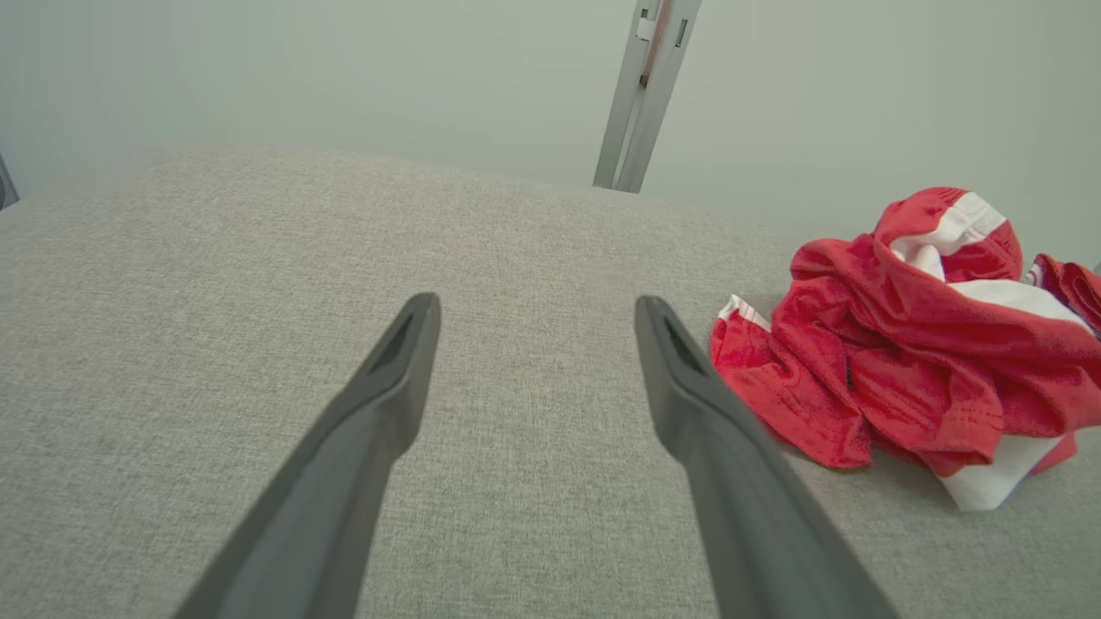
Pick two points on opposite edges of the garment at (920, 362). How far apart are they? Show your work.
Real size ≈ 12.0 cm
Edge pixels: (802, 453), (1025, 284)
Apparent size = √((1025 − 802)² + (453 − 284)²) = 280 px
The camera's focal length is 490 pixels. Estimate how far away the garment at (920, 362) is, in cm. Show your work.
Depth = focal length × real size / apparent size = 490 × 12.0 / 280 = 21.0 cm
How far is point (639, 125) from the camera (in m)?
0.74
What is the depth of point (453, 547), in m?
0.17
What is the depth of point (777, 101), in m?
0.70
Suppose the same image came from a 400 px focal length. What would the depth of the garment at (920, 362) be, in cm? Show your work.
Depth = focal length × real size / apparent size = 400 × 12.0 / 280 = 17.1 cm
